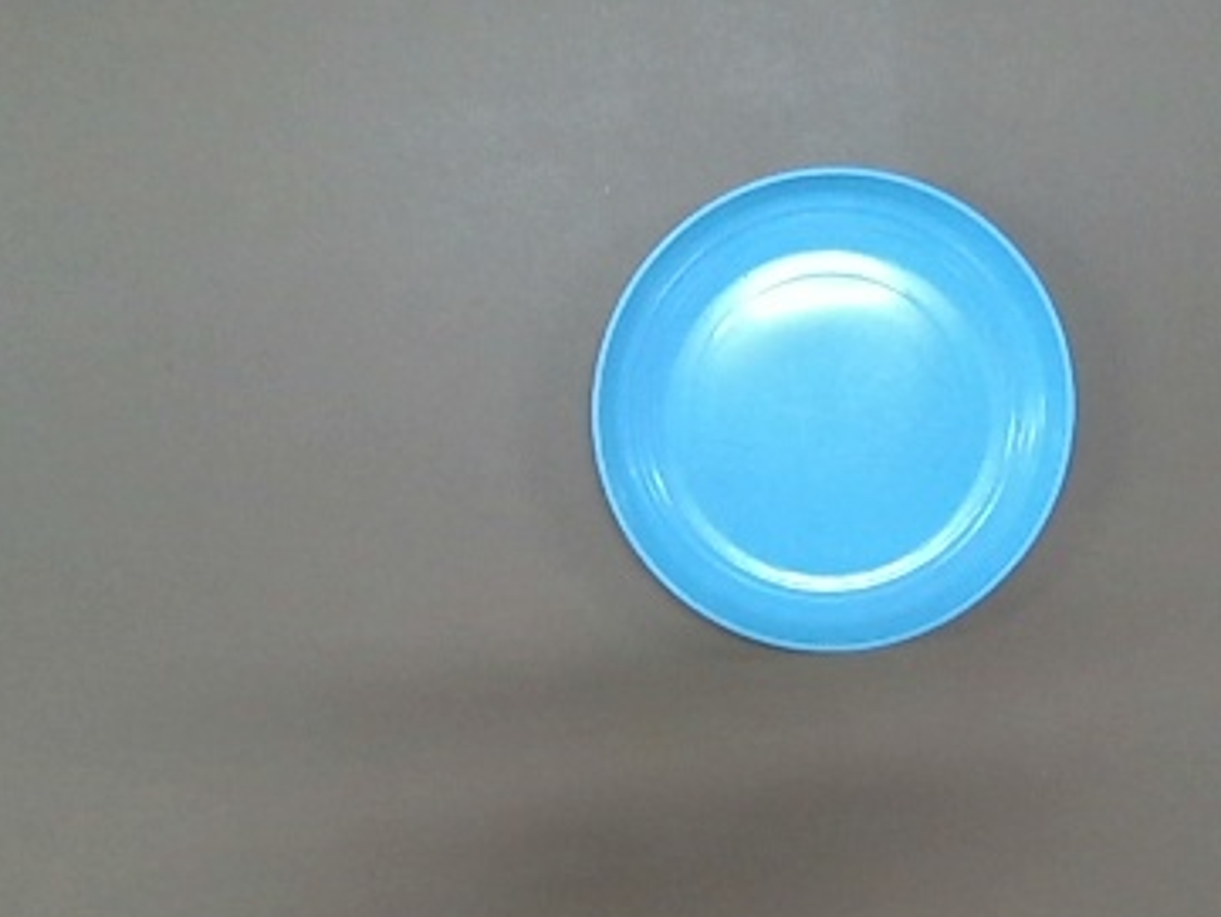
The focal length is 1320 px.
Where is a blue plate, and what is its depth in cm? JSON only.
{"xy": [830, 377], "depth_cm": 55.4}
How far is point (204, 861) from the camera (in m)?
0.593
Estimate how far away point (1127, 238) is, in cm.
55.1
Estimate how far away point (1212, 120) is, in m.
0.543
